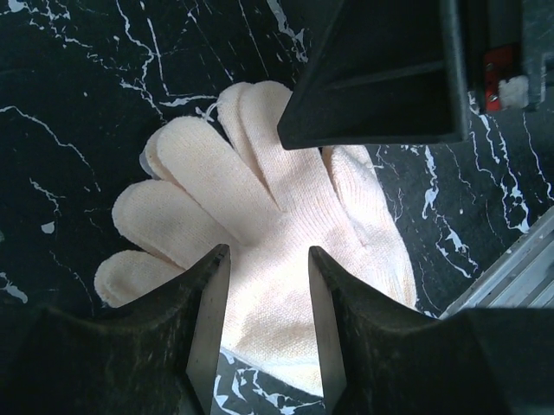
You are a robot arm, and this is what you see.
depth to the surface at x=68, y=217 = 16 cm.
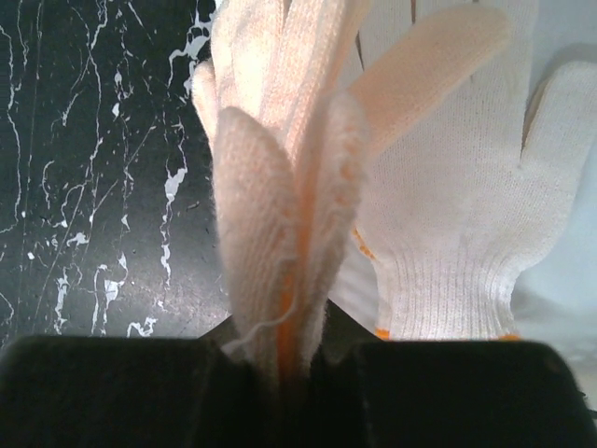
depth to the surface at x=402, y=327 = 22 cm.
